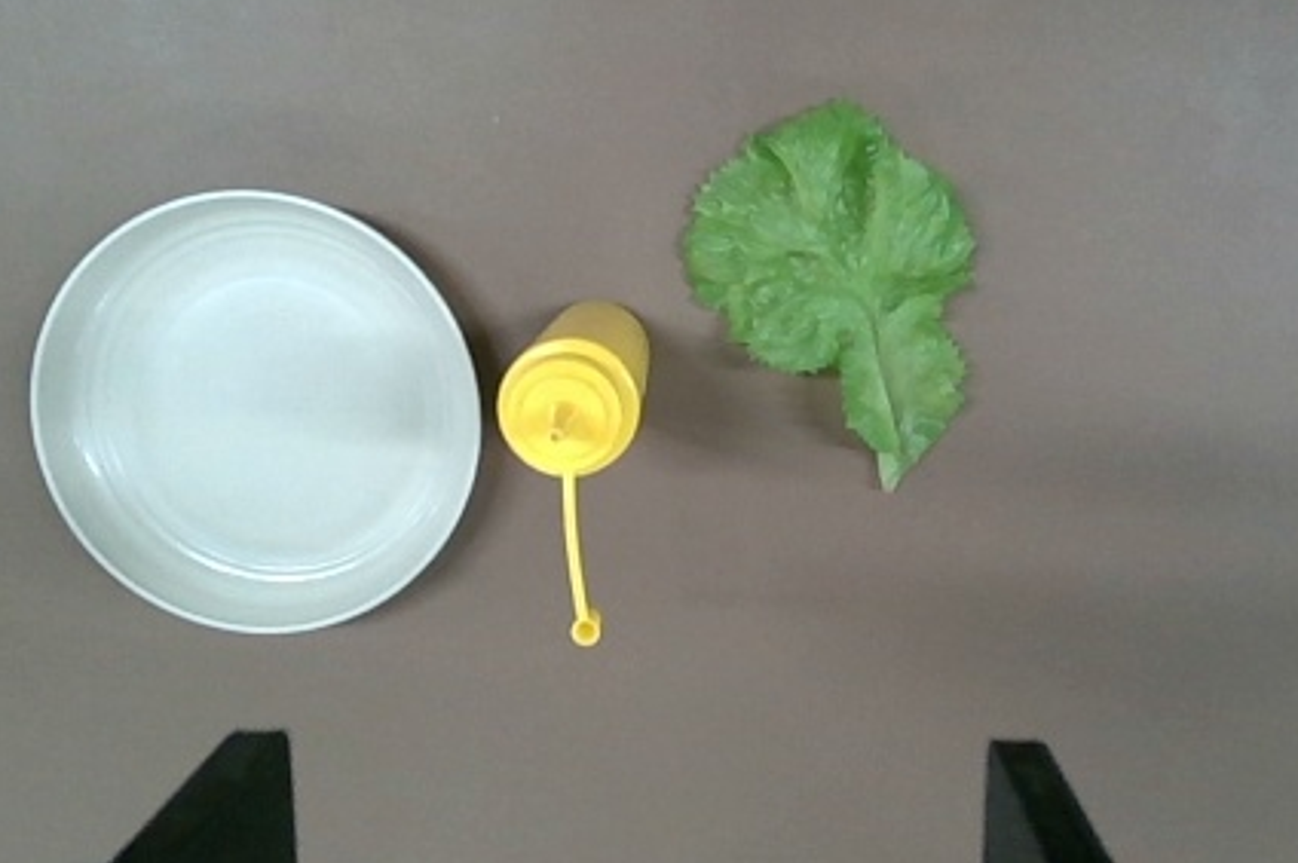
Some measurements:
<question>Suppose I flip the picture like a mirror. Where does the yellow squeeze bottle at pixel x=573, y=390 land relative to the green lettuce leaf: right or left?</question>
<answer>Right</answer>
<question>Would the green lettuce leaf have to shift right in the image to move horizontally toward the yellow squeeze bottle at pixel x=573, y=390?</question>
<answer>No</answer>
